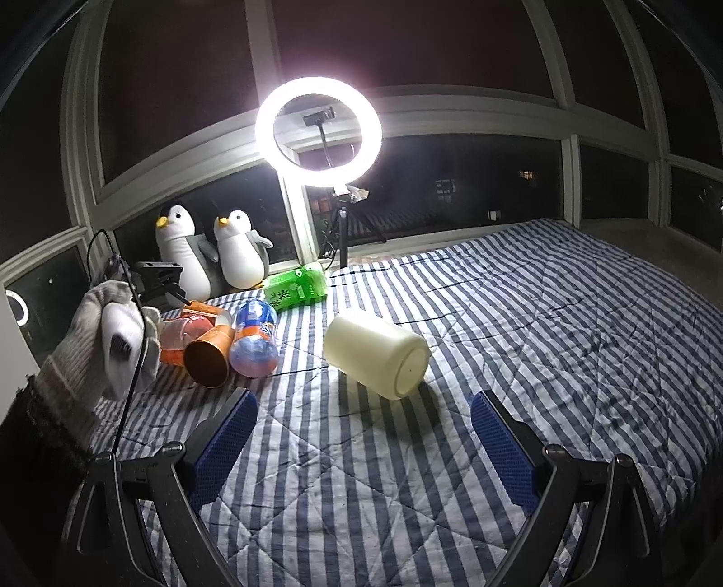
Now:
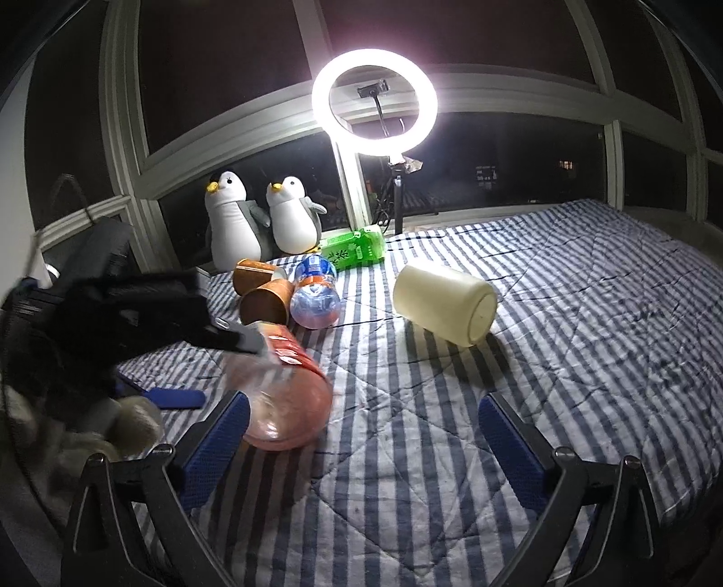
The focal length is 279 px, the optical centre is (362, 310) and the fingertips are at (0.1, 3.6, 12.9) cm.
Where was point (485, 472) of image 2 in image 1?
[408, 528]
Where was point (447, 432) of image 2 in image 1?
[372, 489]
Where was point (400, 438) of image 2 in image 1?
[328, 495]
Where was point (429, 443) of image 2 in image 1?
[355, 500]
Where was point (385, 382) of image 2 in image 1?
[316, 437]
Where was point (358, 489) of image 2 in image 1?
[291, 541]
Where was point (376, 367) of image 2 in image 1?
[308, 421]
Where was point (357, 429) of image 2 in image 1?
[290, 484]
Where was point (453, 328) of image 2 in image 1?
[381, 383]
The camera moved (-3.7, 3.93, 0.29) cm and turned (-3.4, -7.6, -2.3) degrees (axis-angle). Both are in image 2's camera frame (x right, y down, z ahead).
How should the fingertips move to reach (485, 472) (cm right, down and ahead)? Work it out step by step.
In image 1: (408, 528)
Lens distortion: too large to triangulate
Estimated depth ≈ 15.5 cm
Right of the camera ≈ 8.5 cm
Down from the camera ≈ 11.2 cm
Offset = (right, down, depth) − fingertips = (8.5, 11.2, 15.5) − (0.1, 3.6, 12.9) = (8.4, 7.6, 2.6) cm
Between the fingers? no
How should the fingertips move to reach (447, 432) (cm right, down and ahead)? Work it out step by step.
In image 1: (372, 489)
Lens distortion: too large to triangulate
Estimated depth ≈ 19.2 cm
Right of the camera ≈ 6.5 cm
Down from the camera ≈ 9.4 cm
Offset = (right, down, depth) − fingertips = (6.5, 9.4, 19.2) − (0.1, 3.6, 12.9) = (6.4, 5.8, 6.3) cm
Between the fingers? no
